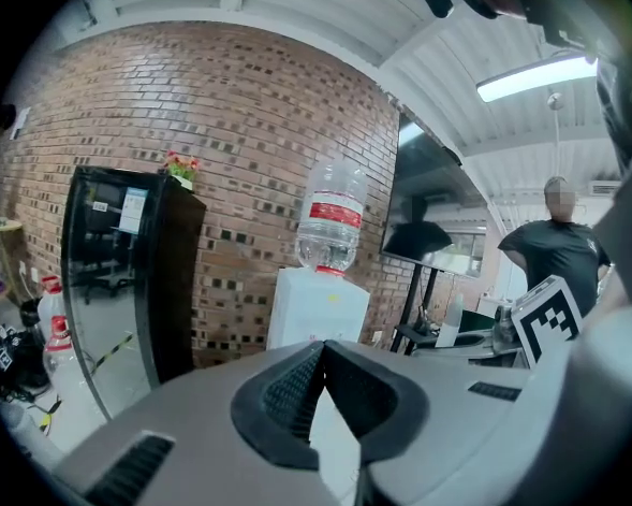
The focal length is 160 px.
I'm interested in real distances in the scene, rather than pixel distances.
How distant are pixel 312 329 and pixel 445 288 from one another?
1956mm

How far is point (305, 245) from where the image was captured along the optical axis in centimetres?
59.9

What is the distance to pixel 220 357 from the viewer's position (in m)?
0.80

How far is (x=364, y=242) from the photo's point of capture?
1070 millimetres

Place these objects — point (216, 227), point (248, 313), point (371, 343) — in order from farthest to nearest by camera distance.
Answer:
point (371, 343) → point (248, 313) → point (216, 227)

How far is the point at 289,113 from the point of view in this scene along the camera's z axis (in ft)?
2.60

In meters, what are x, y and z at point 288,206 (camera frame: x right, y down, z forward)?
(-0.153, -0.251, 0.863)

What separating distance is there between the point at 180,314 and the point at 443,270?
139.5 cm

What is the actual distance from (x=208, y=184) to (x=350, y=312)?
2.870 ft

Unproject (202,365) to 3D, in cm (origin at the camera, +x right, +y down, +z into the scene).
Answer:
(-69.8, 67.1, 75.3)

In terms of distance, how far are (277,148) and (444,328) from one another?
100.2 centimetres

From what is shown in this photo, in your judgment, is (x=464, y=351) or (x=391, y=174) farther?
(x=391, y=174)

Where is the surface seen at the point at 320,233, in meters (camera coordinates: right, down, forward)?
(0.015, -0.069, 0.569)

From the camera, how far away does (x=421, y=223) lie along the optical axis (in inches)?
27.56

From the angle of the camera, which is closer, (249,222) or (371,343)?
(249,222)

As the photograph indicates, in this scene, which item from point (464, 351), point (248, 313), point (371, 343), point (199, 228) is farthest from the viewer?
point (371, 343)

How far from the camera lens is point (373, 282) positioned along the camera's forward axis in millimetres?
1140

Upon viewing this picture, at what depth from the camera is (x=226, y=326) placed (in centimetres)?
80.0

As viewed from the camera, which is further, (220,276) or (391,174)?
(391,174)

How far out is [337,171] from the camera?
567mm

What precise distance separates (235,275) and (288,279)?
40.9 centimetres

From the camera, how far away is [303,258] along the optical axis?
621 mm

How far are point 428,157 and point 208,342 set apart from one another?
159.1 centimetres
